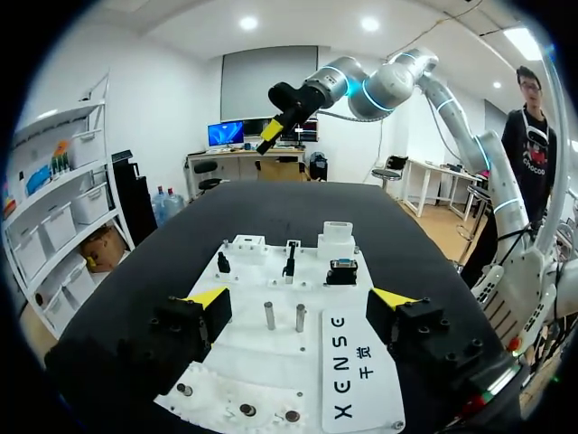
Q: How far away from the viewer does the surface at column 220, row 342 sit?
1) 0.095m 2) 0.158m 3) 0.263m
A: 2) 0.158m
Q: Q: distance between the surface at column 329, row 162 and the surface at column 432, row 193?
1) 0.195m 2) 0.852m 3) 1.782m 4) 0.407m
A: 3) 1.782m
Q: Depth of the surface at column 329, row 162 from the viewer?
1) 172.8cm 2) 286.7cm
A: 2) 286.7cm
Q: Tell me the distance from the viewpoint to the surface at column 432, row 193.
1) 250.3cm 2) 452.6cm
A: 1) 250.3cm
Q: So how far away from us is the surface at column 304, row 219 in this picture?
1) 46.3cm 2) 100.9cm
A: 1) 46.3cm
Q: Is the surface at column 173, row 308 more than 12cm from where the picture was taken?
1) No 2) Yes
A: 1) No
